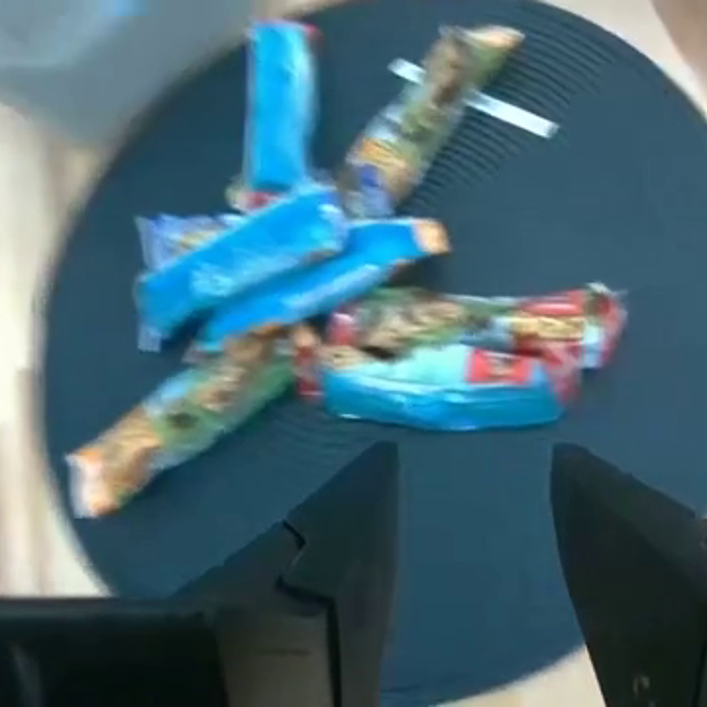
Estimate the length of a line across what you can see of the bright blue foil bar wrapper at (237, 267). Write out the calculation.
True size ~ 3.0 cm
Edges: (220, 234), (248, 288)
Size in pixels = sqrt((248 - 220)**2 + (288 - 234)**2) = 61 px
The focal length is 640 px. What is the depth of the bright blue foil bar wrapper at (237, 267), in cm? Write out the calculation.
Distance from the camera = focal length * true size / size in pixels = 640 * 3.0 / 61 = 31.5 cm
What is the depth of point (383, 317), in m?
0.296
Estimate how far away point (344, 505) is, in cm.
8.0
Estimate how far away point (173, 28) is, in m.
0.371
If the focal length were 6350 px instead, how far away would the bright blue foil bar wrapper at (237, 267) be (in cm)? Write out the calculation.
Distance from the camera = focal length * true size / size in pixels = 6350 * 3.0 / 61 = 312.3 cm
